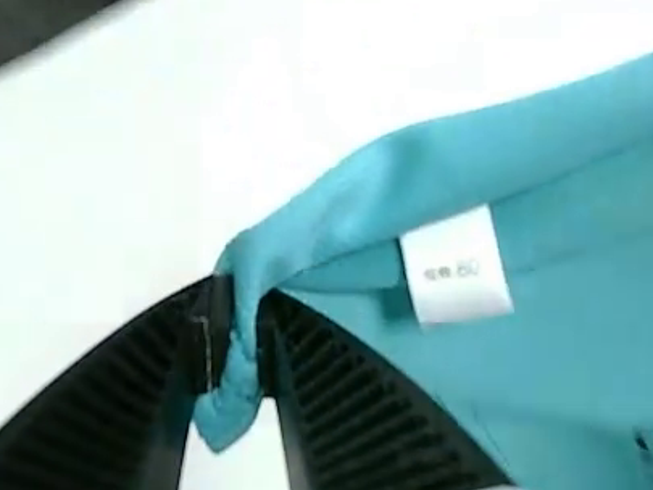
> Estimate how far from the lens the point at [276, 68] is. Answer in a sentence.
The camera sees the point at [276, 68] at a depth of 37.5 centimeters.
> What's the straight distance from the point at [278, 173] over to the point at [134, 58]? Answer in a sentence.
A straight line from the point at [278, 173] to the point at [134, 58] would be 12.4 centimeters long.
> Between the point at [186, 360] and the point at [134, 58], what's closest to the camera? Answer in a sentence.
From the camera's viewpoint, the closer of the point at [186, 360] and the point at [134, 58] is the point at [186, 360].
> What is the true 3D distance from the point at [176, 149] to the point at [141, 279]? Answer in a sentence.
The Euclidean distance from the point at [176, 149] to the point at [141, 279] measures 7.2 centimeters.
> What's the distance from my viewpoint to the point at [176, 149]? Answer in a sentence.
In camera coordinates, the point at [176, 149] has a depth of 38.2 centimeters.
> Find the distance between the point at [141, 279] and the camera. Answer in a sentence.
Looking through the camera, the point at [141, 279] is about 36.6 centimeters away.
